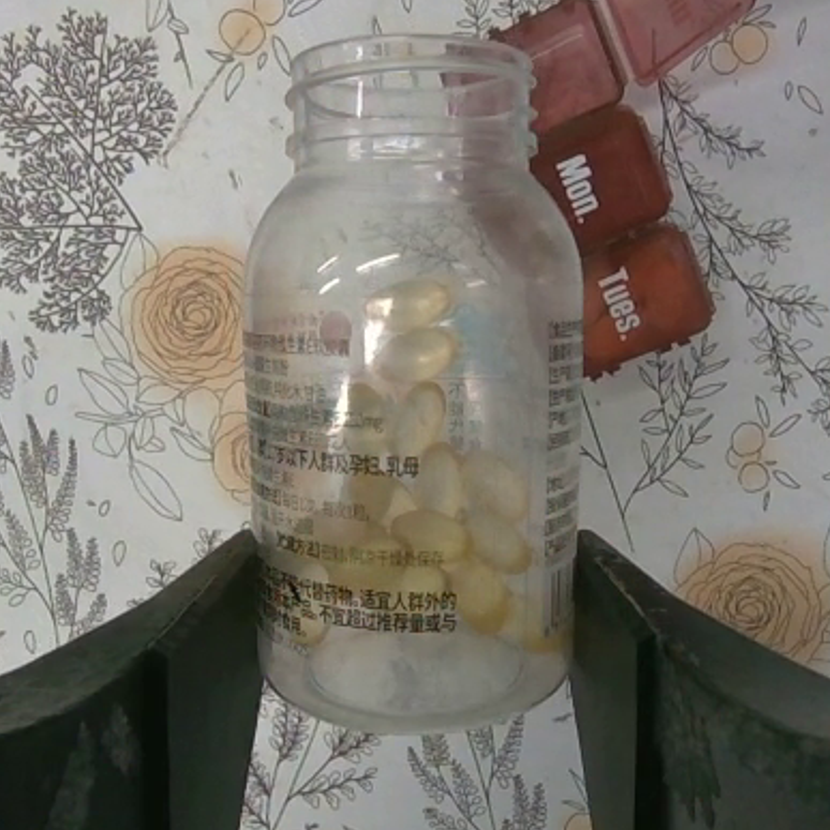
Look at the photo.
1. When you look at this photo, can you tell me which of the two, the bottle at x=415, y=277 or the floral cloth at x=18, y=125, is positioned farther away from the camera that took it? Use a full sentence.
Between the bottle at x=415, y=277 and the floral cloth at x=18, y=125, the object deeper in the scene is the floral cloth.
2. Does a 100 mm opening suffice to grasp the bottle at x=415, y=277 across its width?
yes
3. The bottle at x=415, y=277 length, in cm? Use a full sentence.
From one end to the other, the bottle at x=415, y=277 is roughly 9.2 cm.
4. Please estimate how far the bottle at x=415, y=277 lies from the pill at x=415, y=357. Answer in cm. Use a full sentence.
The bottle at x=415, y=277 and the pill at x=415, y=357 are 1.0 cm apart.
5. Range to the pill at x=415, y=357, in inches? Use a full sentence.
Measured from the camera, the pill at x=415, y=357 is 4.2 in away.
